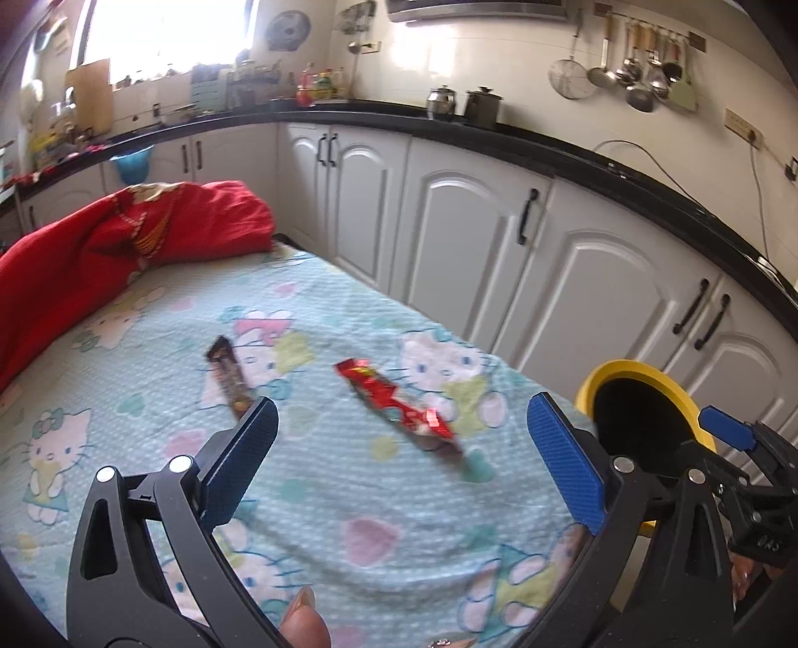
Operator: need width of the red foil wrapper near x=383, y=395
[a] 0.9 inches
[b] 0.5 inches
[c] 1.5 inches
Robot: [a]
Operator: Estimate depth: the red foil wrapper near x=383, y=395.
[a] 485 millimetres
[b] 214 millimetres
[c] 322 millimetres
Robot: [b]
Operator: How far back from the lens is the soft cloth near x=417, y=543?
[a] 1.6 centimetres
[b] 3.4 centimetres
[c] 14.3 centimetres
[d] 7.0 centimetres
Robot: [c]
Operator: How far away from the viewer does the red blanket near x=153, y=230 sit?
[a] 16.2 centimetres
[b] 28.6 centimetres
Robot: [b]
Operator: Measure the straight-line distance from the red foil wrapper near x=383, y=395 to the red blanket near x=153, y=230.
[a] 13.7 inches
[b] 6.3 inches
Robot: [a]
